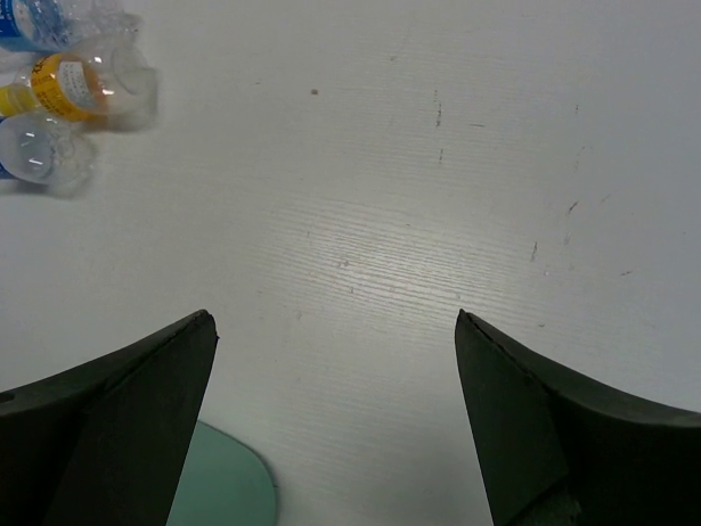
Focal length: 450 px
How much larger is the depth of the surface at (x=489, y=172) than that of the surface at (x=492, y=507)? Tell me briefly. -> 9.4 inches farther.
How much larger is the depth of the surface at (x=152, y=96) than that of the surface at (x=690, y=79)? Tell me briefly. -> 3.8 inches farther.
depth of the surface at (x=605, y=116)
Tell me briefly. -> 13.4 inches from the camera.
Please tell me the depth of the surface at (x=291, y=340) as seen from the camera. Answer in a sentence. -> I'd say 14.0 inches.
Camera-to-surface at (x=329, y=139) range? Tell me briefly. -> Somewhere near 15.1 inches.
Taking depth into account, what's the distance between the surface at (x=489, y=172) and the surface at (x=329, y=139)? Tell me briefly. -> About 5.3 inches.
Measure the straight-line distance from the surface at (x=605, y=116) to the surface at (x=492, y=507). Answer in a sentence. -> I'd say 13.0 inches.
